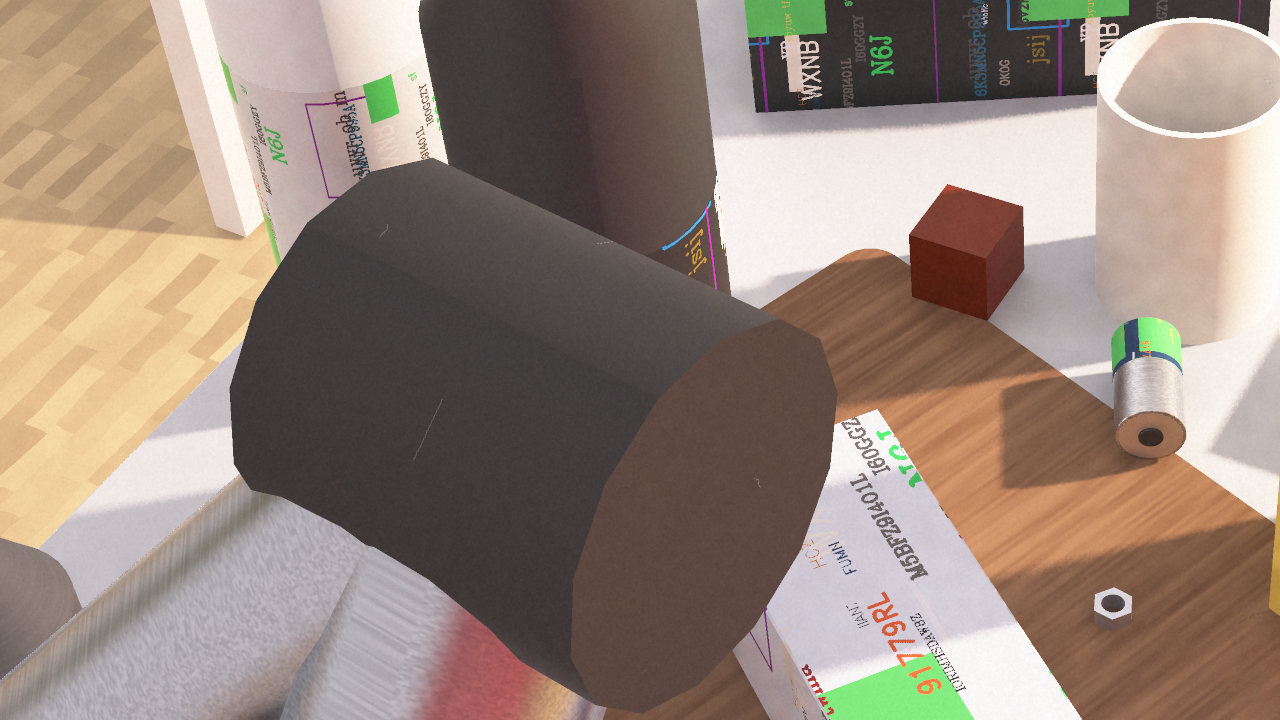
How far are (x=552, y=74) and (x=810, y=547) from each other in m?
0.19

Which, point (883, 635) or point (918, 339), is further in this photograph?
point (918, 339)

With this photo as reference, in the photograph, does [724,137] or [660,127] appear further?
[724,137]

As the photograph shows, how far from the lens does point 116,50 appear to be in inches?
92.58

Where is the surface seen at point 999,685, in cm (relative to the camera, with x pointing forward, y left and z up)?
(83.5, -11.2, -10.2)

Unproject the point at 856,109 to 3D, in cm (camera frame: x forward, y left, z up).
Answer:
(115.7, -9.4, 10.9)

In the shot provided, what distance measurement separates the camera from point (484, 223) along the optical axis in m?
0.62

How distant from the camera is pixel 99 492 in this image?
1.04 m

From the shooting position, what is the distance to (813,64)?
1.14 meters

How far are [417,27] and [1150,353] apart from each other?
11.65 inches

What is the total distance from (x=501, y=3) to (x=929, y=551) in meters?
0.23

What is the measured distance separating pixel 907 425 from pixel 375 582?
0.43 metres

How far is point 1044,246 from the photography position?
1.08 metres

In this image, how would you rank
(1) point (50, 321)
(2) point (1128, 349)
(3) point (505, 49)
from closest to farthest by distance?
(3) point (505, 49) → (2) point (1128, 349) → (1) point (50, 321)

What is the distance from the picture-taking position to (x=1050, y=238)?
108.4 centimetres

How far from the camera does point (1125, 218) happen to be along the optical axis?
1.00m

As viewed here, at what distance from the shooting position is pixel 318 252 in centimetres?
62.7
